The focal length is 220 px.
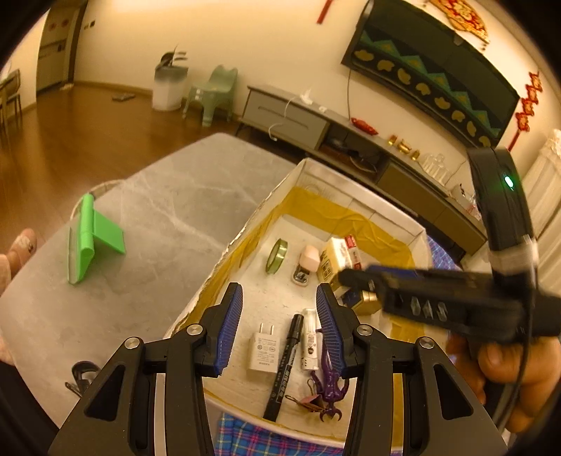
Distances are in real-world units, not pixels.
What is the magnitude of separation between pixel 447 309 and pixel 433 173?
5.806 feet

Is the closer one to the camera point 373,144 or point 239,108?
point 373,144

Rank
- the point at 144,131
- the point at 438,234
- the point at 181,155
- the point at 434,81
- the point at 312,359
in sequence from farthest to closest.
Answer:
the point at 438,234 > the point at 144,131 > the point at 434,81 > the point at 181,155 > the point at 312,359

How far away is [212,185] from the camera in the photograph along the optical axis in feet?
1.269

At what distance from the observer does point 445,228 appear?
133.1cm

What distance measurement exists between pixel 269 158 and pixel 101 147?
1.380 metres

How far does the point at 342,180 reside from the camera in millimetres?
297

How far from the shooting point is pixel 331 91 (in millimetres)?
1407

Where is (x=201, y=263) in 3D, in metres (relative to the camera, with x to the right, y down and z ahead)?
(-0.100, 0.041, 0.270)

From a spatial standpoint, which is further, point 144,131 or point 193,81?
point 193,81

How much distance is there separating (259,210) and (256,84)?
1873mm

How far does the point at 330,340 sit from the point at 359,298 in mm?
198

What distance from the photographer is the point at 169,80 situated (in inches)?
56.23

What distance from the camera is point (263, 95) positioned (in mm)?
1310

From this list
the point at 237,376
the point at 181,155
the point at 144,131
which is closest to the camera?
the point at 237,376

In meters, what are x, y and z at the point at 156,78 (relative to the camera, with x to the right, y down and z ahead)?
(-1.122, -1.444, 1.397)

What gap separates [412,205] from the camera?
53.32 inches

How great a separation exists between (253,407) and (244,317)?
0.350 ft

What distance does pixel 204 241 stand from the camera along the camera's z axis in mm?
295

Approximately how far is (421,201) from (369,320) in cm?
140.9

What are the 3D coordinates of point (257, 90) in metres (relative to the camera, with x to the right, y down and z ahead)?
(-0.143, -1.016, 1.300)

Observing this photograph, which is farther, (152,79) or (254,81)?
(152,79)

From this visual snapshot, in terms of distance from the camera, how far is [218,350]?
2.74 inches
